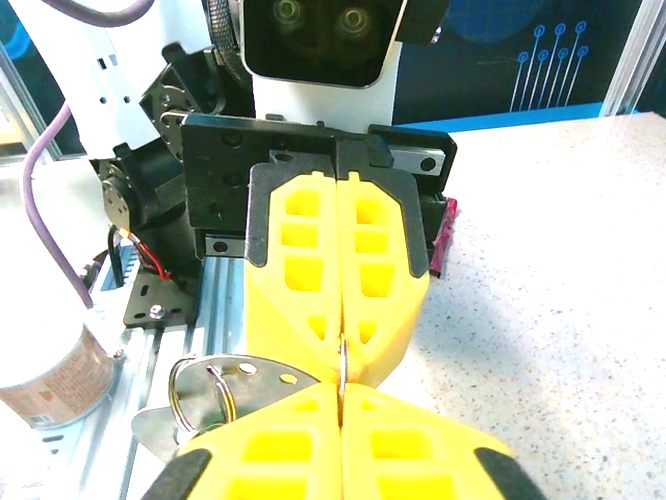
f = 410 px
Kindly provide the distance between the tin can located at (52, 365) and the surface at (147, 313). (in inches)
4.5 in
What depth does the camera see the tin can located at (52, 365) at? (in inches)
11.3 in
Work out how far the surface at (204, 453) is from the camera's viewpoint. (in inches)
2.5 in
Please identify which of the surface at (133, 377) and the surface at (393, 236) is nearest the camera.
the surface at (393, 236)
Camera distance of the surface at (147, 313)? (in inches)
15.7 in
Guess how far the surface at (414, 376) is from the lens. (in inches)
13.4 in
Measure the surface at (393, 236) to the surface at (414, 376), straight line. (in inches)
9.9 in
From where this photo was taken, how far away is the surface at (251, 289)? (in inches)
4.2 in
